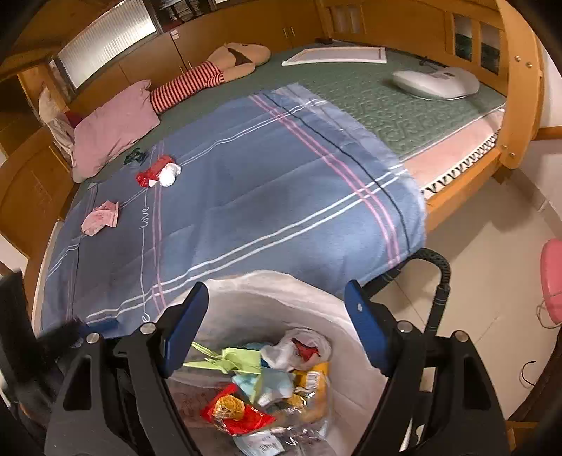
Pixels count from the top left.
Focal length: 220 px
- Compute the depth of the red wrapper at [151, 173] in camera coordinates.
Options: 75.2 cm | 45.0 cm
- 45.0 cm
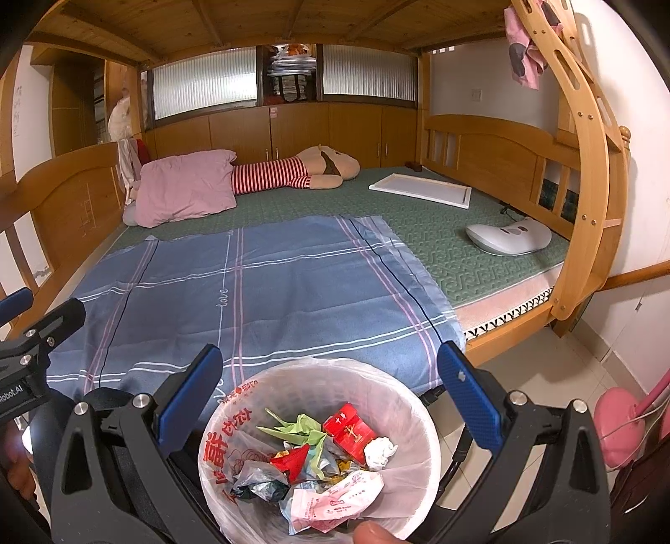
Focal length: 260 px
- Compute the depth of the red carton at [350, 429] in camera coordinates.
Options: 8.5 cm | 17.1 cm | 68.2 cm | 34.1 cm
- 34.1 cm
